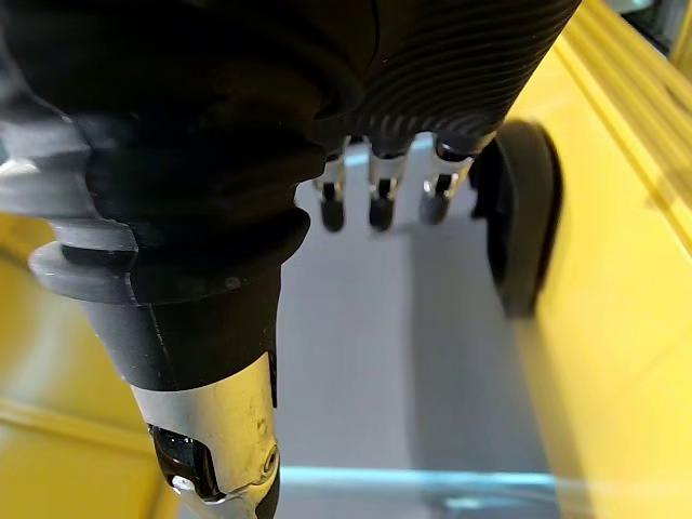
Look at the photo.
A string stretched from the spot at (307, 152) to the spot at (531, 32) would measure six centimetres.
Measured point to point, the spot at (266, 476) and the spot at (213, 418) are three centimetres apart.
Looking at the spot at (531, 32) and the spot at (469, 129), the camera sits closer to the spot at (531, 32).
